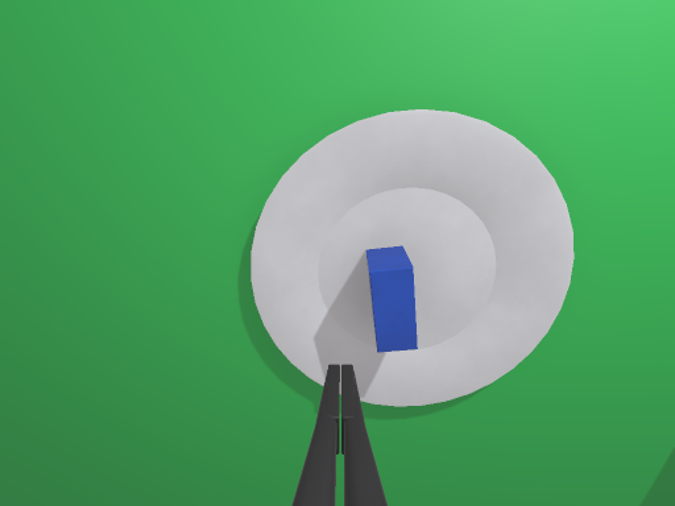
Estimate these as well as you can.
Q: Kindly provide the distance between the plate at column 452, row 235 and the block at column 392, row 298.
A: 0.079 m
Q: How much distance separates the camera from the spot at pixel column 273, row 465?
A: 0.360 m
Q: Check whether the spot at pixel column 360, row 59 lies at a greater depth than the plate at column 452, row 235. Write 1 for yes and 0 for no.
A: 0
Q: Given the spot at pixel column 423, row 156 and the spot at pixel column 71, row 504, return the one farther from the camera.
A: The spot at pixel column 71, row 504
